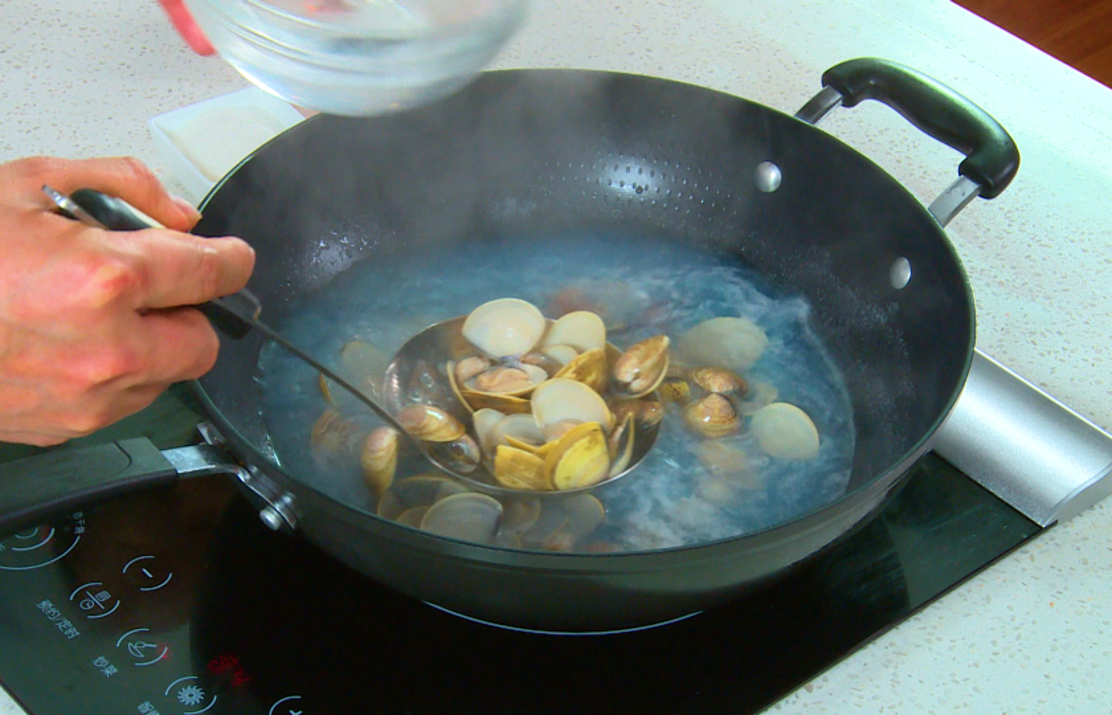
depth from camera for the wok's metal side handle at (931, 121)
57.1 centimeters
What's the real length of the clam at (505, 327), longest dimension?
3.6 centimeters
